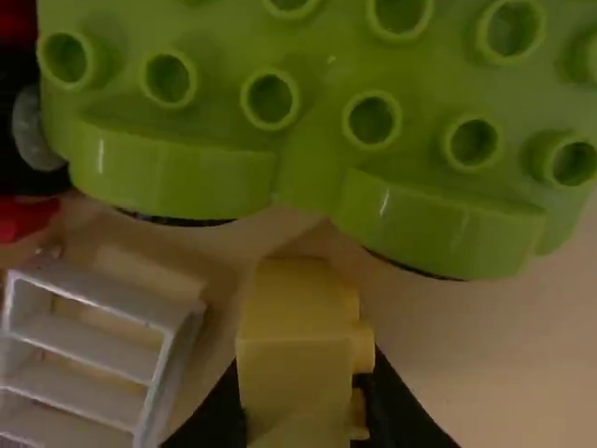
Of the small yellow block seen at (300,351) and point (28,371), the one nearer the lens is the small yellow block seen at (300,351).
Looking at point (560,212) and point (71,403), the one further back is point (71,403).
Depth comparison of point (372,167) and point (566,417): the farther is point (566,417).
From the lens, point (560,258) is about 0.085m away.
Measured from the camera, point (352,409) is 0.067m away.
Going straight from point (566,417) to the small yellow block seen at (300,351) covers 0.089m.
